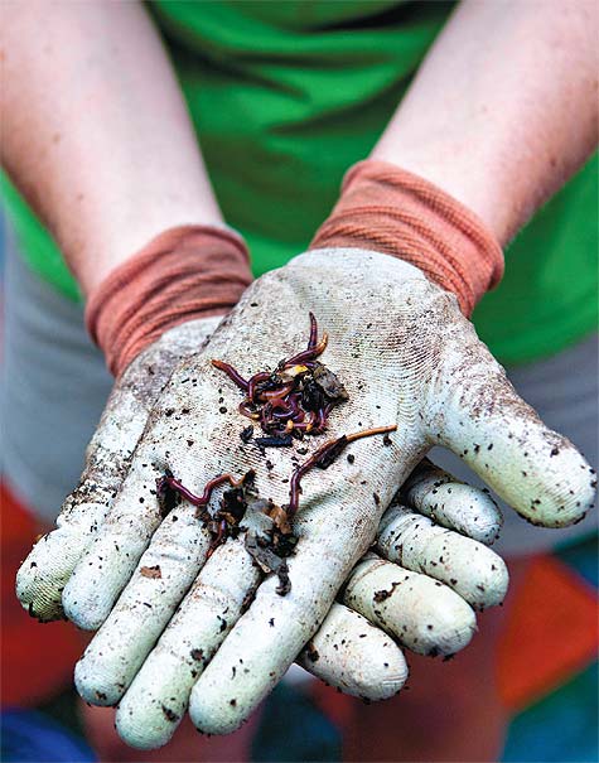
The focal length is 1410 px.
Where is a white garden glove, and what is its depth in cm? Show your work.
Position in the image: (339, 503)
Edges: (78, 681), (472, 333)
Span in pixels = sqrt((472 - 78)^2 + (681 - 333)^2) = 526 px
Real span: about 17.7 cm
Depth = focal length * real span / span in pixels = 1410 * 17.7 / 526 = 47.4 cm
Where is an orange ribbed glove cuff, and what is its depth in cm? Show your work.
Position in the image: (414, 230)
Edges: (343, 192), (502, 273)
Span in pixels = sqrt((502 - 343)^2 + (273 - 192)^2) = 178 px
Real span: about 6.8 cm
Depth = focal length * real span / span in pixels = 1410 * 6.8 / 178 = 53.9 cm
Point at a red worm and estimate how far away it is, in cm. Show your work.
Position in the image: (320, 457)
Edges: (289, 491), (394, 424)
Span in pixels = sqrt((394 - 289)^2 + (491 - 424)^2) = 125 px
Real span: about 4.2 cm
Depth = focal length * real span / span in pixels = 1410 * 4.2 / 125 = 47.4 cm
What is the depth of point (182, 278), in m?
0.57
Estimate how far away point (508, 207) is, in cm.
55.4
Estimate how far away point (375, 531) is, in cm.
48.1
